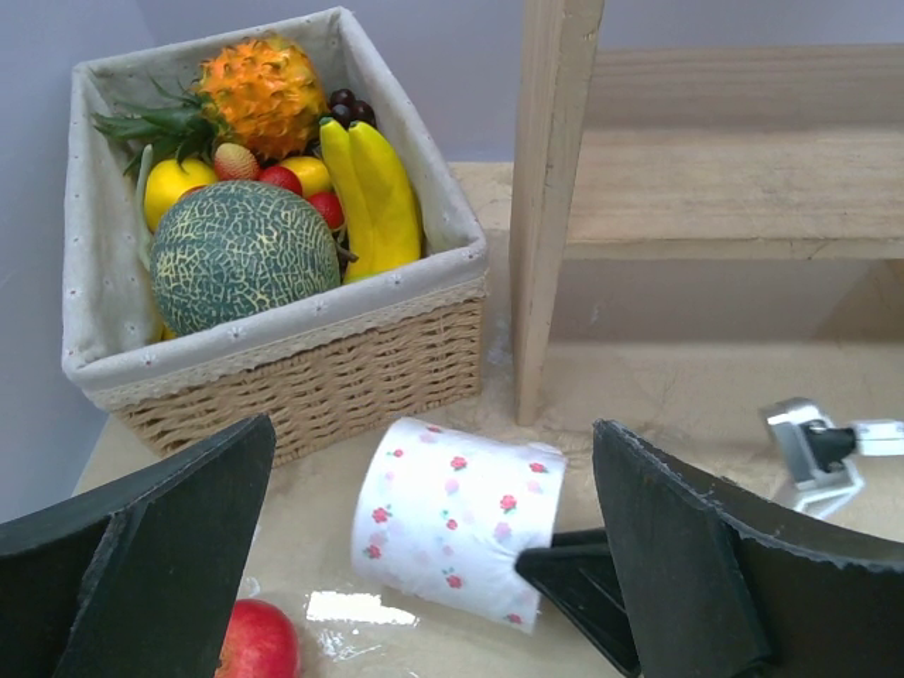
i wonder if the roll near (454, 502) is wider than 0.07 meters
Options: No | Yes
Yes
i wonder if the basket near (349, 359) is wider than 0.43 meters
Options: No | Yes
No
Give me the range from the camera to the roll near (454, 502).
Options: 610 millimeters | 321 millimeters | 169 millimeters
321 millimeters
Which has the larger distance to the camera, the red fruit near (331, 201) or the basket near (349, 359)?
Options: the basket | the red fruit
the red fruit
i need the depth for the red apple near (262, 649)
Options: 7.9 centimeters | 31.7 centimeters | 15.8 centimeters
31.7 centimeters
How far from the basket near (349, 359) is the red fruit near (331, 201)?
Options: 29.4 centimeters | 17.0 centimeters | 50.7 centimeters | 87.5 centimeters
17.0 centimeters
